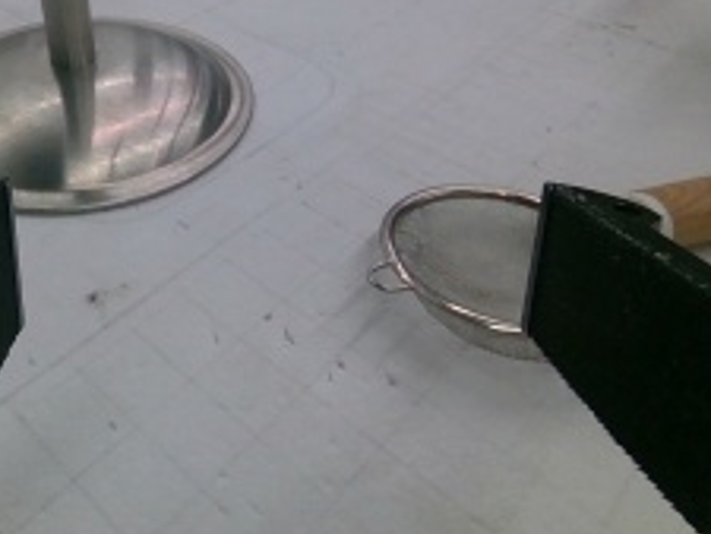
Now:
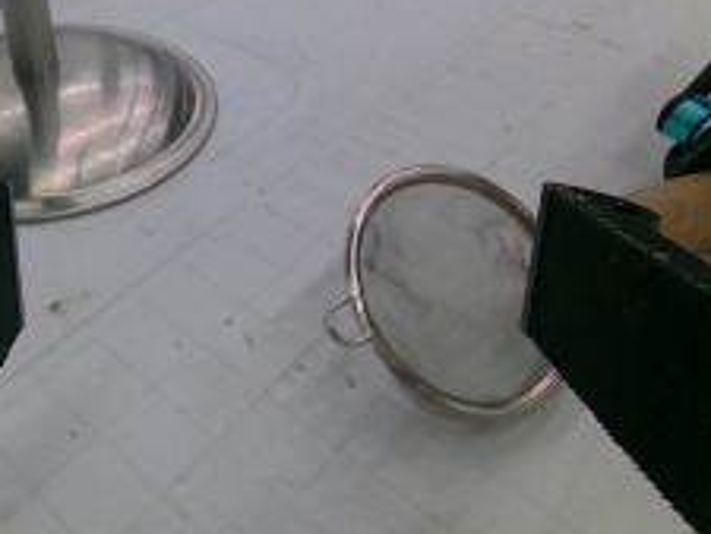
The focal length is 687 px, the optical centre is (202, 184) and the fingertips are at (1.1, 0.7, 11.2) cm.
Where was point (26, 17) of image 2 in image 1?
[65, 8]
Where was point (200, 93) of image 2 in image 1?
[236, 87]
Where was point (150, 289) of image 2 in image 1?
[187, 282]
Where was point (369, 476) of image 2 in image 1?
[412, 475]
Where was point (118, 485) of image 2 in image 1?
[158, 477]
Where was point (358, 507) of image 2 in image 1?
[401, 507]
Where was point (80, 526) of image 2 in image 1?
[120, 517]
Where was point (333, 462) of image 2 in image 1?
[375, 461]
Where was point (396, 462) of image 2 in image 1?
[440, 463]
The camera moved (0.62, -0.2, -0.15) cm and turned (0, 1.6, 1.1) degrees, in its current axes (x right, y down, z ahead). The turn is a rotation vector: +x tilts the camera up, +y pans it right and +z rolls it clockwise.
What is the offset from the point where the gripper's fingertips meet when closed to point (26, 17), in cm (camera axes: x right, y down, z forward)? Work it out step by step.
Match in image 1: (65, 8)
Lens distortion: small, but the point shifts too little to triangulate reliably
Estimated depth ≈ 26.1 cm
Right of the camera = (x - centre x) × depth / focal length = (26 - 202) × 26.1 / 687 = -6.7 cm
Down from the camera = (y - centre y) × depth / focal length = (17 - 184) × 26.1 / 687 = -6.3 cm
From the fingertips = (right, down, depth) - fingertips = (-6.7, -6.3, 26.1) - (1.1, 0.7, 11.2) = (-7.8, -7.0, 14.9) cm
Would the fingertips close on that exact spot? no
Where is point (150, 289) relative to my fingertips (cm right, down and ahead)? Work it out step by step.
Match in image 1: (187, 282)
Lens distortion: small
Corrected for the turn = (187, 282) rotated by (0, -1.6, -1.1) degrees = (170, 283)
Disparity in x = 170 - 150 = 20 px
Pixels from centre = 170 - 202 = -32 px
Depth = (focal length × move right - pixels from centre × move ahead) / disparity = (687 × 0.62 - (-32) × (-0.15)) / 20 = (425.94 - 4.8) / 20 = 421.14 / 20 = 21.1 cm
Right of the camera = (x - centre x) × depth / focal length = (150 - 202) × 21.1 / 687 = -1.6 cm
Down from the camera = (y - centre y) × depth / focal length = (289 - 184) × 21.1 / 687 = 3.2 cm
From the fingertips = (right, down, depth) - fingertips = (-1.6, 3.2, 21.1) - (1.1, 0.7, 11.2) = (-2.7, 2.5, 9.9) cm
Would the fingertips close on that exact spot? no
